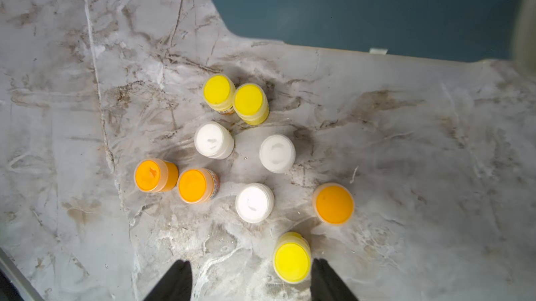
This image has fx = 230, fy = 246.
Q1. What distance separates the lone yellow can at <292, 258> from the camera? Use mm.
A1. Roughly 191 millimeters.

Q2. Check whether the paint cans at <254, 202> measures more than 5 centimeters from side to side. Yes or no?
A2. No

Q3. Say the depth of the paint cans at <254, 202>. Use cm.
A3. I'd estimate 20.5 centimeters.

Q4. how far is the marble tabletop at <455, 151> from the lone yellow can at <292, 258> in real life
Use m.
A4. The distance is about 0.176 meters.

